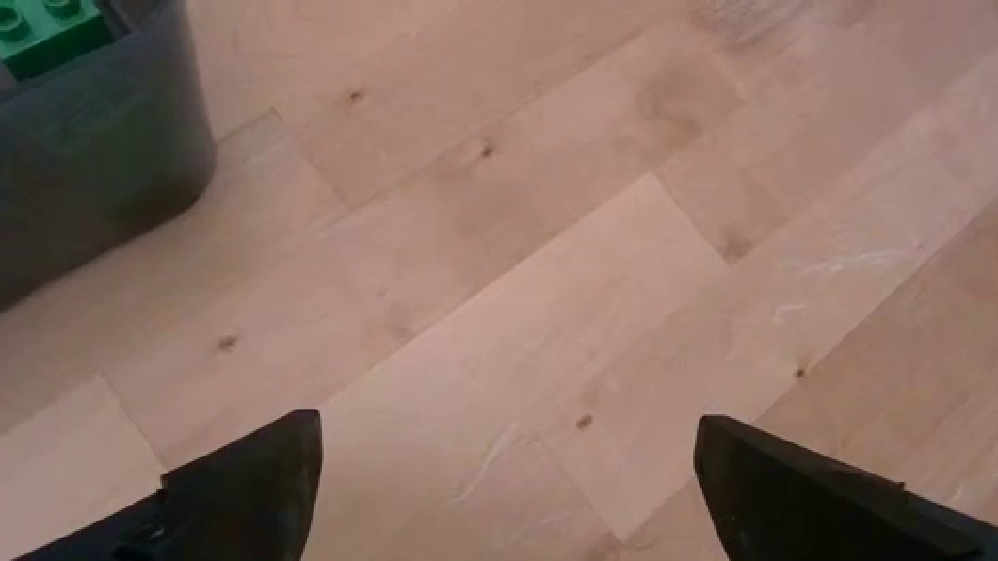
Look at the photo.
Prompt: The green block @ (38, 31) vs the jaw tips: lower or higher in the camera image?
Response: In the camera image, the green block @ (38, 31) appears higher than the jaw tips.

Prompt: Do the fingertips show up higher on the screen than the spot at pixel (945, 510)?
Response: Yes.

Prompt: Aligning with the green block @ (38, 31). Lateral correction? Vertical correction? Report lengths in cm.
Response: Go 13.4 centimetres to the left and 8.2 centimetres up.

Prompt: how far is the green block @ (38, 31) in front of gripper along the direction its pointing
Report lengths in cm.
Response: 10.3 centimetres more.

